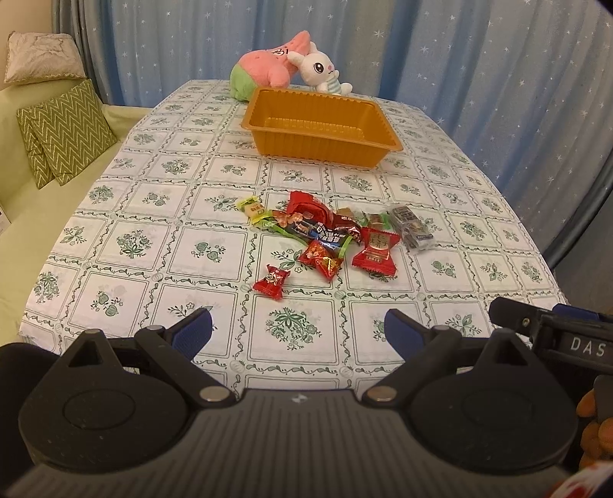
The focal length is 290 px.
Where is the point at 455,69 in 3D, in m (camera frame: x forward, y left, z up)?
(0.777, -0.566, 0.626)

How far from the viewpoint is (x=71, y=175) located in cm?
88.6

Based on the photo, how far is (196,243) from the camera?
331mm

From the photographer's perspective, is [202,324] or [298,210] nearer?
[202,324]

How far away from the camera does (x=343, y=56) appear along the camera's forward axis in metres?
0.839

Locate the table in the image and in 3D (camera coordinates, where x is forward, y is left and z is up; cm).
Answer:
(127, 245), at (31.2, 21.5, -0.4)

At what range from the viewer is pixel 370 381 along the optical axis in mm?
241

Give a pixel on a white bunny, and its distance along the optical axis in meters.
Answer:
(322, 73), 0.627 meters

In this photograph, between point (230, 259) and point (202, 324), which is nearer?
point (202, 324)

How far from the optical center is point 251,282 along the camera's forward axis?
11.99 inches

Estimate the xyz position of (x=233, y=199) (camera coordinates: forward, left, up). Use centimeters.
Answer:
(39.5, 9.3, 6.1)

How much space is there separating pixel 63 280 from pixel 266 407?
1.127ft

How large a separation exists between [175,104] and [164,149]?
0.814 ft

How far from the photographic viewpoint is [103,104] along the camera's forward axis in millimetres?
1029

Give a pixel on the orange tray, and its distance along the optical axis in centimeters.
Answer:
(322, 148), 46.4 centimeters

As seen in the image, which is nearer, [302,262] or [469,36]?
[302,262]

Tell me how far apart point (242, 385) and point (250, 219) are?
209 millimetres

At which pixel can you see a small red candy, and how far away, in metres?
[271, 282], 0.291 metres

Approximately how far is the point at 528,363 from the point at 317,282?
0.861 feet

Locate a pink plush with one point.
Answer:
[268,69]

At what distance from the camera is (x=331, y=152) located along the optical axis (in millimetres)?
471

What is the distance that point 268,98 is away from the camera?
0.561 metres
